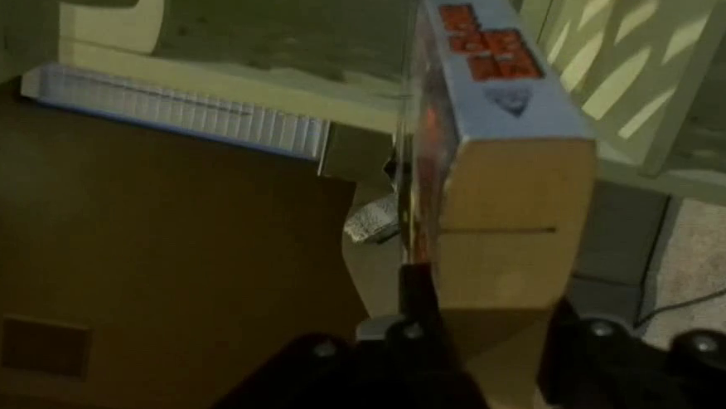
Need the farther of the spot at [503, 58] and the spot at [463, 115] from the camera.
spot at [503, 58]
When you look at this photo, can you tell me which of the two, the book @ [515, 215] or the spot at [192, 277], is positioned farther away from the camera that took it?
spot at [192, 277]
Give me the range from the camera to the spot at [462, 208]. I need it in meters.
0.125
